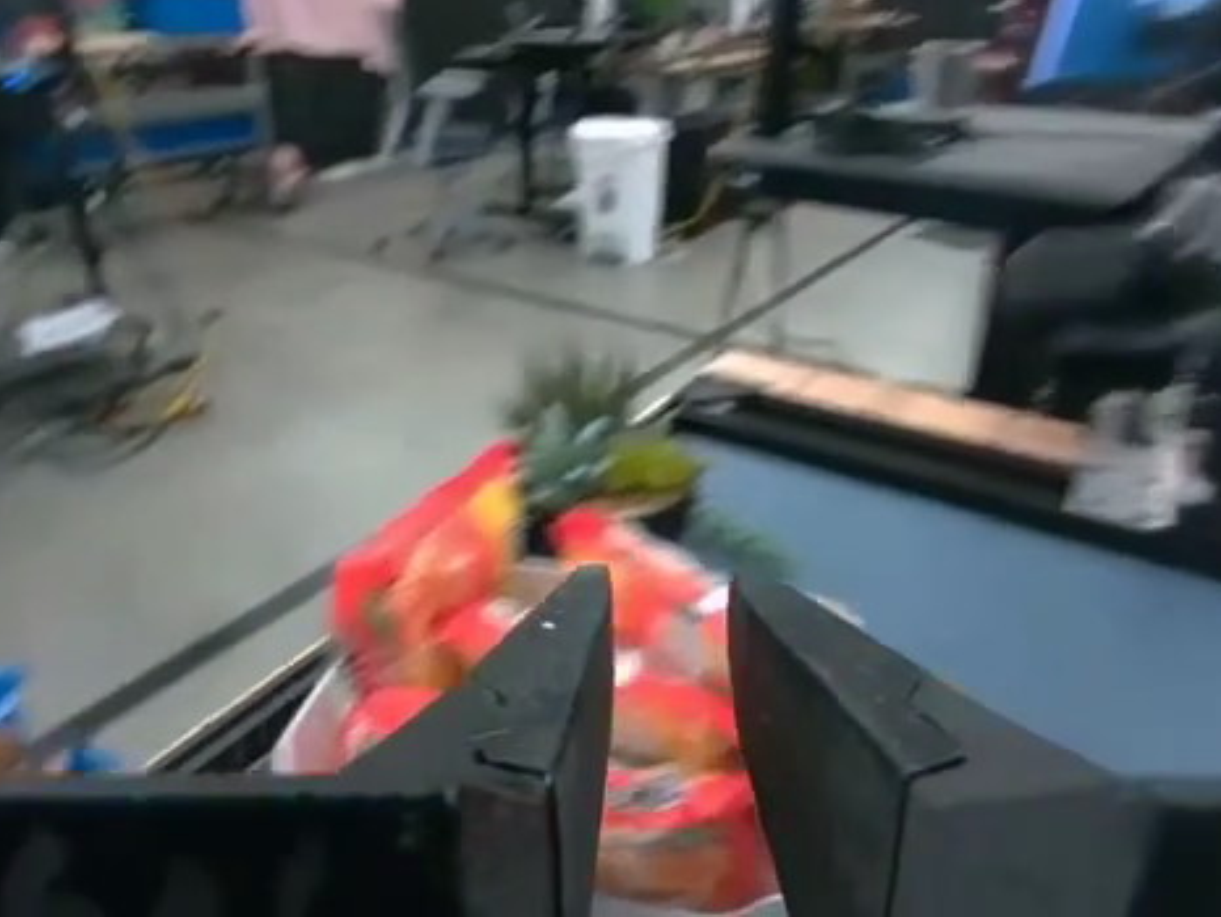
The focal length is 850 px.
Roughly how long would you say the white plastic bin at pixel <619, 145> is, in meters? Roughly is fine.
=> approx. 0.61 m
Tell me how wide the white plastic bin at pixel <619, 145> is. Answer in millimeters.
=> approx. 401 mm
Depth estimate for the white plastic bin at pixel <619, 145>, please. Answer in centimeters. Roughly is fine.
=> approx. 370 cm
